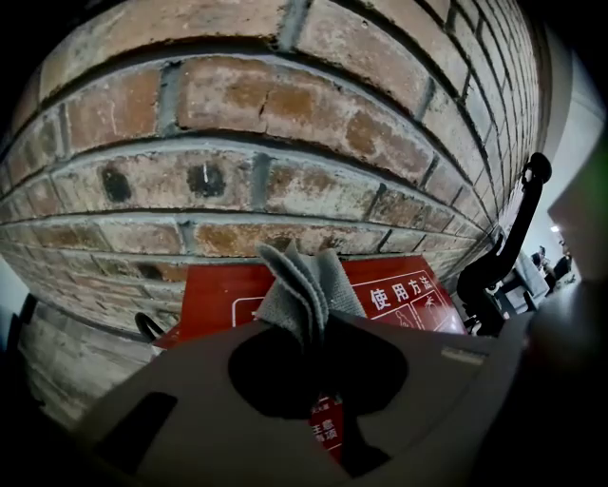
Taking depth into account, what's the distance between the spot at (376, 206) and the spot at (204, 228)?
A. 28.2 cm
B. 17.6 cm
B

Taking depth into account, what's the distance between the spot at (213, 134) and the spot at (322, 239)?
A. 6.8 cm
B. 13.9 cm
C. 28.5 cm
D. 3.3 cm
B

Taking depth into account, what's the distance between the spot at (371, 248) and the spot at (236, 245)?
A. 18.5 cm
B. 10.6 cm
A

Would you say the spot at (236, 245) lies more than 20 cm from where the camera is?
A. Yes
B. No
B

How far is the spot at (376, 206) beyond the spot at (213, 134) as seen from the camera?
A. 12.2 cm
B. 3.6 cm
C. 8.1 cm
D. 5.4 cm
C

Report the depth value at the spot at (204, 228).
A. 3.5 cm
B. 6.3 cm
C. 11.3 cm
C

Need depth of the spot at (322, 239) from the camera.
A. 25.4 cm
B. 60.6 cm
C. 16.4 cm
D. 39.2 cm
C

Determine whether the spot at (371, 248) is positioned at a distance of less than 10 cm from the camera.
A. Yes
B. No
B

